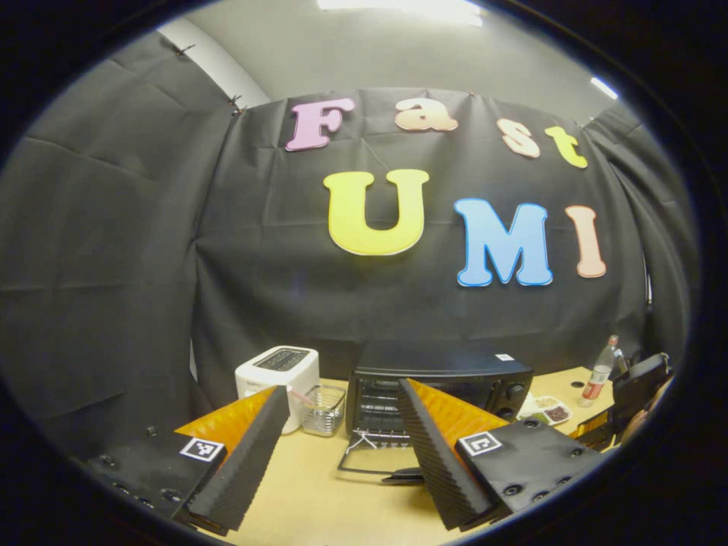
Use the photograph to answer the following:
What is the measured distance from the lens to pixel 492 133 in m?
0.75

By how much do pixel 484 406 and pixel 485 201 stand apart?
700mm

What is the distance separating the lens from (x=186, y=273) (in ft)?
2.25

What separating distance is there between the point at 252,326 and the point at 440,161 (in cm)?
95.1

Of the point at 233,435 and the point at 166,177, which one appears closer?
the point at 233,435

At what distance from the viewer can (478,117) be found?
76.4 centimetres

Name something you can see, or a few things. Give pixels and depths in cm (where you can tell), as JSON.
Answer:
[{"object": "white toaster", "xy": [277, 375], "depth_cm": 39.6}, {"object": "electric oven", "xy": [444, 383], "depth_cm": 37.0}, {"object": "bottle", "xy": [600, 371]}, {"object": "small clear container", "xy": [324, 409]}, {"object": "pale wooden worktop", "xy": [320, 492]}]

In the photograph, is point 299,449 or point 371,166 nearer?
point 299,449

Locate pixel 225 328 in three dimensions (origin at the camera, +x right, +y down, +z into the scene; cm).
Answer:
(-49.7, 23.0, 75.4)

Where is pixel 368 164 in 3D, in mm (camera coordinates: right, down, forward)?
(25, -442, 797)

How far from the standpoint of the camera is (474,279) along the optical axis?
0.70 m

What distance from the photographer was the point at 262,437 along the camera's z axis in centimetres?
8.0

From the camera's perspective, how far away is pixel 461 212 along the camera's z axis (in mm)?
737

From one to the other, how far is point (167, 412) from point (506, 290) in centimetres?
120.5

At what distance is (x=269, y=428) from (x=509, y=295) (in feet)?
2.57

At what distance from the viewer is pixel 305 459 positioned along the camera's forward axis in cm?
31.4

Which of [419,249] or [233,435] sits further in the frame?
[419,249]

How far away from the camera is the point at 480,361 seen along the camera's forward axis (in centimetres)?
42.4
